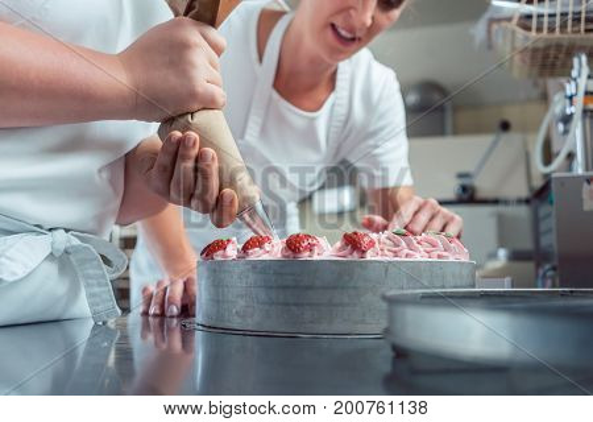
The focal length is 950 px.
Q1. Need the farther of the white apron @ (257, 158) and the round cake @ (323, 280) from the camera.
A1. The white apron.

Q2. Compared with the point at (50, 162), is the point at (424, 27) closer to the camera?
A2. No.

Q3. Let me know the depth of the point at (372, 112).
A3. 1.33m.

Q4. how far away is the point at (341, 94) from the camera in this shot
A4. 1.28m.

